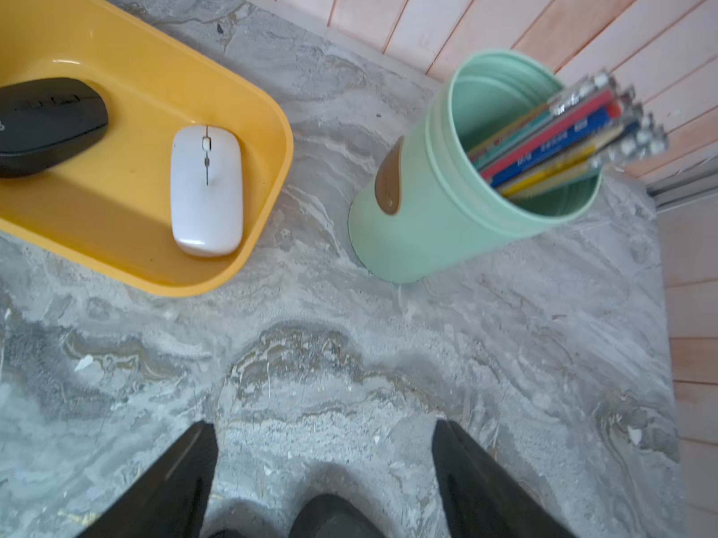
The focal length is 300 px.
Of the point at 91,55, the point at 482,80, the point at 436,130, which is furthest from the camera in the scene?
the point at 91,55

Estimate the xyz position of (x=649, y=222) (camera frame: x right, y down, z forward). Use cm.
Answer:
(42.4, -6.5, 49.5)

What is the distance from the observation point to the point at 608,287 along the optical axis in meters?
0.429

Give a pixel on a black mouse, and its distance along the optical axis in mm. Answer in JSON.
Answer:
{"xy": [30, 126], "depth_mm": 193}

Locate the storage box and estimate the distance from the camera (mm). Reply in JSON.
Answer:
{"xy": [123, 200], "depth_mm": 232}

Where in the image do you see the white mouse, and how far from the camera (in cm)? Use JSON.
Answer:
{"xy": [206, 191], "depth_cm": 23.4}

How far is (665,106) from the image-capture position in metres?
0.430

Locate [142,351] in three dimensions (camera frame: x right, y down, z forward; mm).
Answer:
(-170, 61, 220)

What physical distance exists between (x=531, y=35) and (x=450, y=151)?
31.4 centimetres

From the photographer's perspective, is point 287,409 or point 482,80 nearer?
point 482,80

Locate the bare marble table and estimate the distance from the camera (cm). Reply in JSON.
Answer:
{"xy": [333, 354], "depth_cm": 27.6}

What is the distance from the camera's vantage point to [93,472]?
0.194 metres

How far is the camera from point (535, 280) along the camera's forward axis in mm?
386

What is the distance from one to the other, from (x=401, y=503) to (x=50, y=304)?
0.323m

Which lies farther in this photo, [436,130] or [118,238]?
[118,238]

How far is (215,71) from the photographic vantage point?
223 millimetres

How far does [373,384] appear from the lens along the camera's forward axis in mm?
283

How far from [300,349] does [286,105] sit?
238 mm

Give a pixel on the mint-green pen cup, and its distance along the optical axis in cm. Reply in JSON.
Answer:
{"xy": [426, 223], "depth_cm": 22.0}

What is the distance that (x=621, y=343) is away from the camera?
41.5cm

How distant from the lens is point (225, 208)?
237 mm

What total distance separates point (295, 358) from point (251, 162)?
17.8cm
